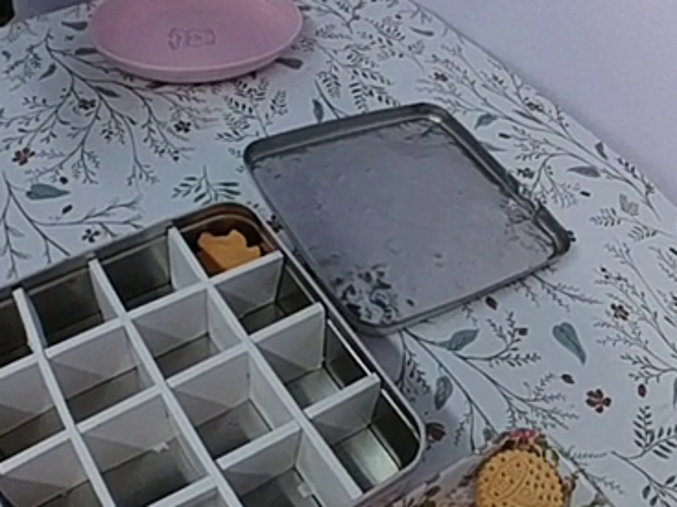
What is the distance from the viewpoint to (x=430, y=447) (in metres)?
0.320

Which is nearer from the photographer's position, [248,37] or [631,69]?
[631,69]

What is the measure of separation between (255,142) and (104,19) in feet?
0.769

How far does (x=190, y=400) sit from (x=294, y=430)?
5.6 cm

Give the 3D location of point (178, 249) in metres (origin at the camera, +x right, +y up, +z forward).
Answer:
(-0.085, 0.003, 0.328)

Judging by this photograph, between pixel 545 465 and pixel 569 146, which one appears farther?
pixel 569 146

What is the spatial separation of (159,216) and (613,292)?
0.318 m

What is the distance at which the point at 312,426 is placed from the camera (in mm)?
264

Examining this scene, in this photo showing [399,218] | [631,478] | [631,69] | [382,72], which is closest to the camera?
[631,478]

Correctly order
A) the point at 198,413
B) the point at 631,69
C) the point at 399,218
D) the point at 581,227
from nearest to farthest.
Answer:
the point at 198,413 → the point at 399,218 → the point at 581,227 → the point at 631,69

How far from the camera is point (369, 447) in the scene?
311 millimetres

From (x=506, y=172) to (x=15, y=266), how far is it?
1.186 ft

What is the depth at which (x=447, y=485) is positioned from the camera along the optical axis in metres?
0.296

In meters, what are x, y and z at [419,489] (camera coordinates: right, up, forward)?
(0.038, -0.113, 0.285)

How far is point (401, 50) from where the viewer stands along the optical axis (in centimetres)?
60.4

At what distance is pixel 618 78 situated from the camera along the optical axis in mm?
520

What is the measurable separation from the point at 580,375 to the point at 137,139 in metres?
0.357

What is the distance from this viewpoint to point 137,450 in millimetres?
285

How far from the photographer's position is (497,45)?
24.46 inches

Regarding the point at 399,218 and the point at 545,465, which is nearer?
the point at 545,465

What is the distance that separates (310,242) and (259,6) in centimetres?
31.7

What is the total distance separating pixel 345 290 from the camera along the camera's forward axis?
1.259 ft

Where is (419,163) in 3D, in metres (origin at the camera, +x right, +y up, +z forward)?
(0.061, 0.069, 0.475)
